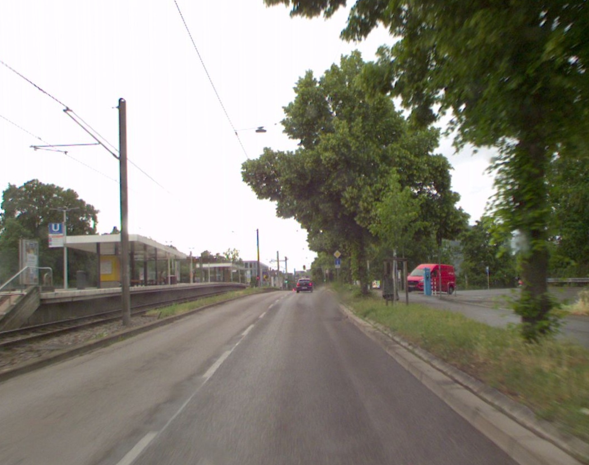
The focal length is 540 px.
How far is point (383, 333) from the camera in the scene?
41.8ft

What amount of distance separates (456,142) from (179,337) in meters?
8.70

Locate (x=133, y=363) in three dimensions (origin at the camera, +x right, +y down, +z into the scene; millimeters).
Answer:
(-2989, 2392, 9852)

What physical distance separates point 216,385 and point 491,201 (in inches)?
194

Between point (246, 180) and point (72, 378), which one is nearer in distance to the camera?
point (72, 378)

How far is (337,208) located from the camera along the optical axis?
91.6 feet

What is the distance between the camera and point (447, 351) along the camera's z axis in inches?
334

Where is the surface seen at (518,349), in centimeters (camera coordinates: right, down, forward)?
(337, 175, 818)

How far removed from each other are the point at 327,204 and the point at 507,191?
19721 mm

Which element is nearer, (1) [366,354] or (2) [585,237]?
(1) [366,354]

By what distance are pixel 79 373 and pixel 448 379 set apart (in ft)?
19.2

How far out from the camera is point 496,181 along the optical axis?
26.7ft

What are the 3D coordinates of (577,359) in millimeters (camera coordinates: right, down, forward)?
(3593, 1606, 6901)

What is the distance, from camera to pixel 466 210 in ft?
94.2

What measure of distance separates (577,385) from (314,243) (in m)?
54.9

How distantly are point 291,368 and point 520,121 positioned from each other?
205 inches

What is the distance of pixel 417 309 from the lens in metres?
17.0

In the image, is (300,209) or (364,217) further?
(300,209)

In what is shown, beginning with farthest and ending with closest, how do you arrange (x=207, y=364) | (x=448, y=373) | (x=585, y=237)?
(x=585, y=237) > (x=207, y=364) > (x=448, y=373)

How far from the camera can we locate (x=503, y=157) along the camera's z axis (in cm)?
836

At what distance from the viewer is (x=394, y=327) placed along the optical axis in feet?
41.6

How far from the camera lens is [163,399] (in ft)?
22.3

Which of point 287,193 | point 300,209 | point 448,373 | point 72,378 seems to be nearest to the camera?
point 448,373
